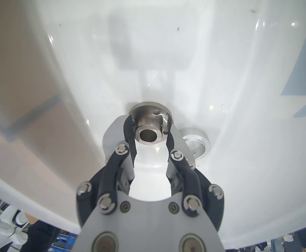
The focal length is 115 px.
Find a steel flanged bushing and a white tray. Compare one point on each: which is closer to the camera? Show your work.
Steel flanged bushing: at (148, 132), depth ≈ 12.4 cm
White tray: at (215, 59), depth ≈ 9.3 cm
Depths: 9.3 < 12.4
Closer: white tray
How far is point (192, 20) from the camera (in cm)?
7.9
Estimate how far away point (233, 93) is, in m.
0.108
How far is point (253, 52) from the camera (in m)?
0.086
